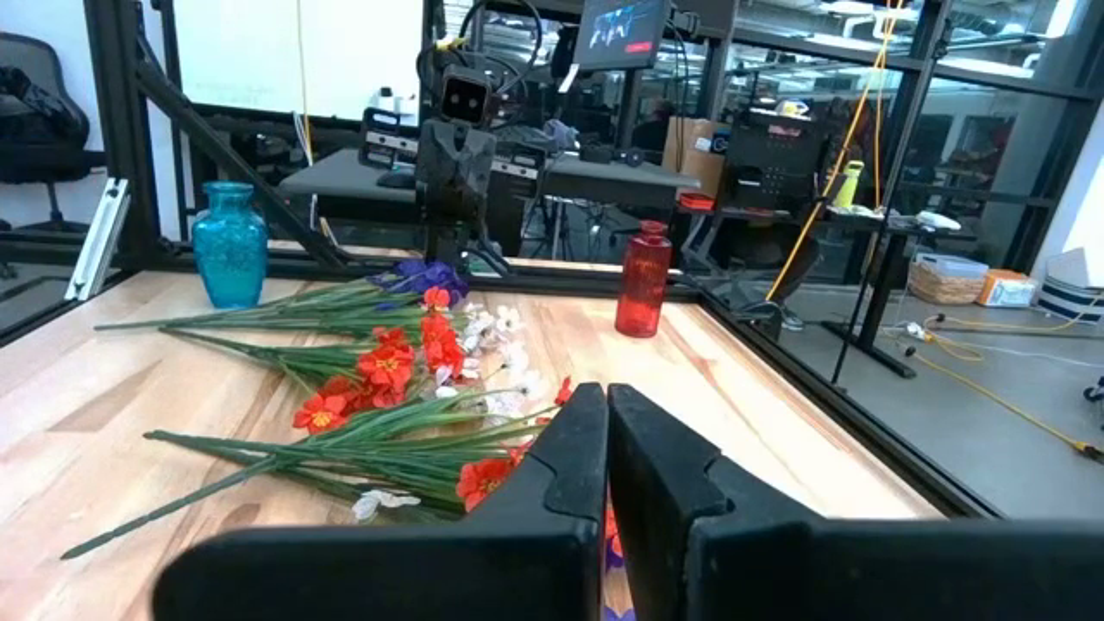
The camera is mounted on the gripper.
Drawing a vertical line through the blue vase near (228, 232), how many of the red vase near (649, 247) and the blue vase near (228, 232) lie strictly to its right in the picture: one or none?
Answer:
one
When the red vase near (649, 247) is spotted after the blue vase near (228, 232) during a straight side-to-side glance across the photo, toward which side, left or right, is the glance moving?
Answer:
right
